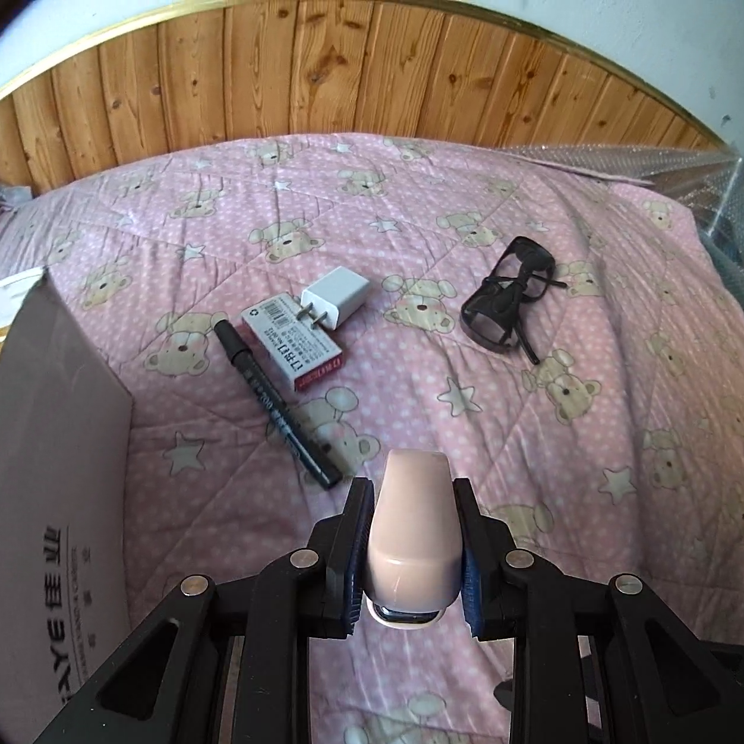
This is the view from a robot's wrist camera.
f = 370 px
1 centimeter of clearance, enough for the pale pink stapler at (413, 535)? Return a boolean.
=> False
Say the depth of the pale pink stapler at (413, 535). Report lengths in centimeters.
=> 8.1 centimeters
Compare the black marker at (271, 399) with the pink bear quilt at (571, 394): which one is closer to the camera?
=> The black marker
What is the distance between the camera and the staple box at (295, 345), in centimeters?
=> 21.6 centimeters
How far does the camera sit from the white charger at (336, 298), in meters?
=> 0.229 meters
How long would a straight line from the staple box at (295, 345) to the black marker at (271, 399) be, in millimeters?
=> 37 millimeters
